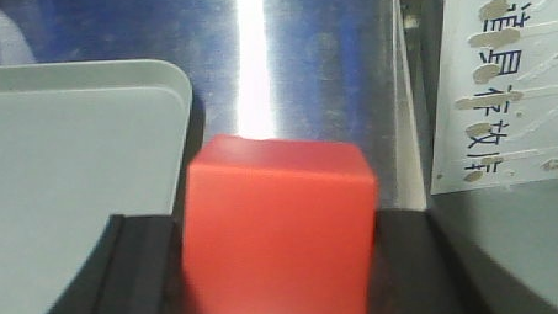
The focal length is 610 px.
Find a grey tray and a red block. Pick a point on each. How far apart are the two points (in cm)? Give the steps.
Grey tray: pixel (9, 164), depth ≈ 36.0 cm
Red block: pixel (280, 211), depth ≈ 10.2 cm
Gap in the image plane ≈ 15.7 cm
Depth gap = 36.0 - 10.2 = 25.8 cm
Distance = √(gap in the image plane² + depth gap²) = √(15.7² + 25.8²) = 30.2 cm
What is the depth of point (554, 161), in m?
1.120
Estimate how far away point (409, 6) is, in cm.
80.4
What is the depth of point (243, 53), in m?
0.396
